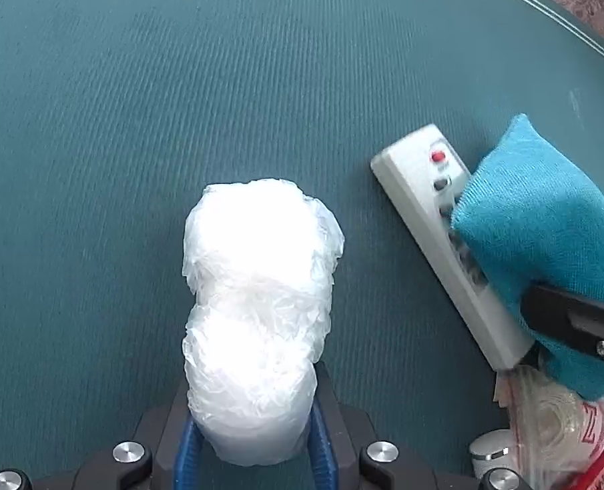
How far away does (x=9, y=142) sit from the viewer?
12.5 centimetres

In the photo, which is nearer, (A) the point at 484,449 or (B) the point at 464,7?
(A) the point at 484,449

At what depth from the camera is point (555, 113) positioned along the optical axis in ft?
0.763

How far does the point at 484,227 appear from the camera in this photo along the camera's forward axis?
137mm

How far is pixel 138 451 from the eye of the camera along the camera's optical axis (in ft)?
0.243

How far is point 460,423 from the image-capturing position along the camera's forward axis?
0.150 meters

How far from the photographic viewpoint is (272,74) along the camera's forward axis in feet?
0.546

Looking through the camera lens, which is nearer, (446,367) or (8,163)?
(8,163)

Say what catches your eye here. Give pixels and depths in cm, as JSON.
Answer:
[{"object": "teal tabletop", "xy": [56, 124], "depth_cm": 13.2}, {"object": "grey remote control", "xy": [430, 218], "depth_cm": 15.6}]

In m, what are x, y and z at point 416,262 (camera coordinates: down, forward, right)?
(0.007, 0.162, 0.046)

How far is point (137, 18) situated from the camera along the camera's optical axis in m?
0.156

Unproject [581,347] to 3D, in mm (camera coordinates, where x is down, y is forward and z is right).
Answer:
(35, 123, 104)

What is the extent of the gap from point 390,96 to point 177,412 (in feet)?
0.527

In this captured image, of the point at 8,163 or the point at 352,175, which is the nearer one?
the point at 8,163

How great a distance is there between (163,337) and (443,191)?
11.8 centimetres

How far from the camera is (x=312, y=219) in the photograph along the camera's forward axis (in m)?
0.116

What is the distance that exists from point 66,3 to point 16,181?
0.316 feet

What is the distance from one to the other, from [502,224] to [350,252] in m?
0.057
